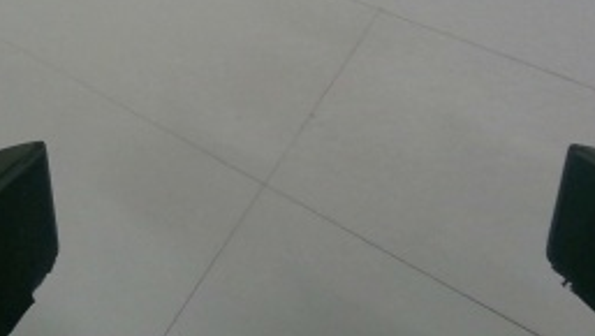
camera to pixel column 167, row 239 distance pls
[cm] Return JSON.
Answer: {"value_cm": 18.1}
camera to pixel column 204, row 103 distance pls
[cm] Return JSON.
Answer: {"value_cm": 20.3}
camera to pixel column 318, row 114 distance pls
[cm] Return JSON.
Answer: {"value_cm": 19.7}
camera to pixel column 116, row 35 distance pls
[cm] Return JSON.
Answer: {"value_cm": 22.1}
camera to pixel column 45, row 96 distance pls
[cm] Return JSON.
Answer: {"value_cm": 21.1}
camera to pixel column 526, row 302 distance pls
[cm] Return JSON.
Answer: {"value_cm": 16.5}
